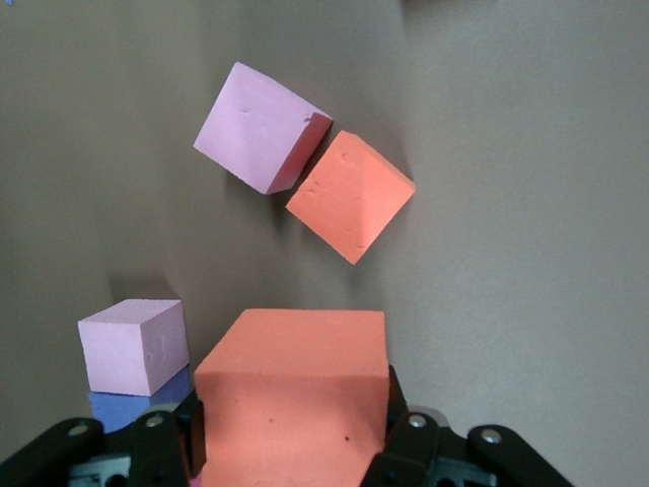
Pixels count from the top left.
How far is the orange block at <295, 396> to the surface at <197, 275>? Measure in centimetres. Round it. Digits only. 26
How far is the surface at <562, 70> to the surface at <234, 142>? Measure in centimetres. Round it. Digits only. 22
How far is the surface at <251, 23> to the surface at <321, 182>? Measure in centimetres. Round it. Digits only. 15
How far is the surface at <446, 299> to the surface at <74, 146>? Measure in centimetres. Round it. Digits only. 35
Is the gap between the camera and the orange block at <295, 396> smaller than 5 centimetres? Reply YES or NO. NO
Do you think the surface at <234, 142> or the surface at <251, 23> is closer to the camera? surface at <234, 142>
